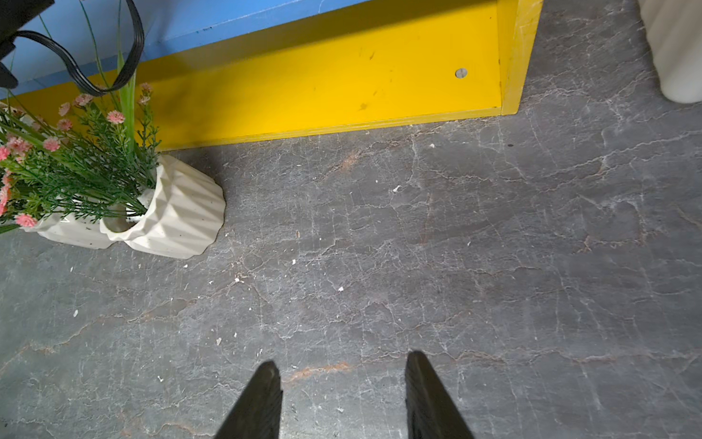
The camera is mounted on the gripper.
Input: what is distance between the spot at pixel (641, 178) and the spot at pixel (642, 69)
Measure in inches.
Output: The distance is about 3.3 in.
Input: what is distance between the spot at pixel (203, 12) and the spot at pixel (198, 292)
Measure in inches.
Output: The distance is about 9.5 in.
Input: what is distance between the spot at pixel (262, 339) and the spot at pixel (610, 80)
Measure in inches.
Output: The distance is about 13.6 in.
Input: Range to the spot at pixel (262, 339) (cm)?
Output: Estimated at 29.1 cm.
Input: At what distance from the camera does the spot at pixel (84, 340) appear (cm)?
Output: The camera is 36.4 cm from the spot at pixel (84, 340).
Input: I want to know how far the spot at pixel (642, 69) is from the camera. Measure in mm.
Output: I'd estimate 246 mm.
